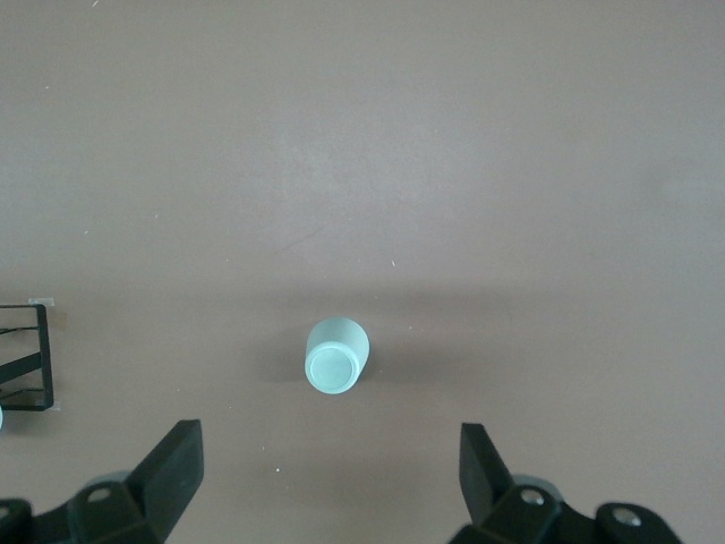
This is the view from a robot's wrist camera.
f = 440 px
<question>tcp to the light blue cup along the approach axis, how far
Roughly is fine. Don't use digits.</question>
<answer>Eleven inches.</answer>
